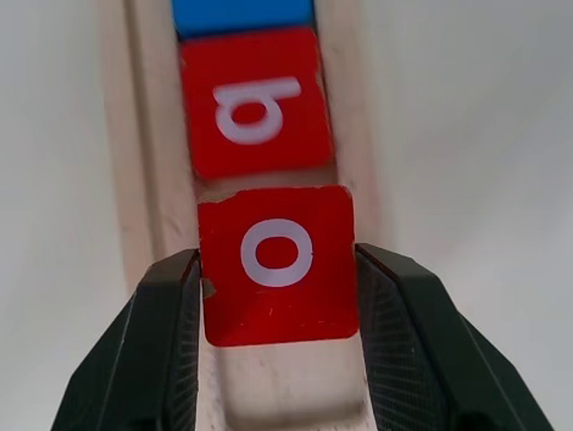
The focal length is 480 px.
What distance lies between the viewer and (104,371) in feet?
0.202

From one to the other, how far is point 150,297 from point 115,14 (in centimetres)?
8.2

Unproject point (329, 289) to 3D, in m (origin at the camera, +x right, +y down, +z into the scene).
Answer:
(0.009, 0.015, 0.098)

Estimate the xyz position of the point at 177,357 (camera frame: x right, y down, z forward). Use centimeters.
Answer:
(-1.5, 1.9, 6.4)

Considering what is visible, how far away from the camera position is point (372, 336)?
0.090m

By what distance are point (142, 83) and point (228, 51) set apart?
2.3 centimetres

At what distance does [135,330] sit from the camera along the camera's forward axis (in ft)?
0.219

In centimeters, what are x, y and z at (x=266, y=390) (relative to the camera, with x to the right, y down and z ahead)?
(-0.5, 4.4, 12.0)

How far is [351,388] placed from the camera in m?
0.120

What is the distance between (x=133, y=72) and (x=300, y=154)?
0.047 metres

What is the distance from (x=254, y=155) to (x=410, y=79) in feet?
0.147

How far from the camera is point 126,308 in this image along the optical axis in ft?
0.230

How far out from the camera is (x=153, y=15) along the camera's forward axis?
12.0 centimetres

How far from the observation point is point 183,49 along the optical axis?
0.116m

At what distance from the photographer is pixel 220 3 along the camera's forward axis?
117 millimetres

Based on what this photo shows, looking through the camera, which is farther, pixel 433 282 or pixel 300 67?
pixel 300 67

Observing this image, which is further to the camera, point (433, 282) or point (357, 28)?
point (357, 28)

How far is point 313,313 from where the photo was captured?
0.320 feet

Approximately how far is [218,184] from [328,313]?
4.1 cm

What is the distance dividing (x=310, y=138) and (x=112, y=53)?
55 millimetres
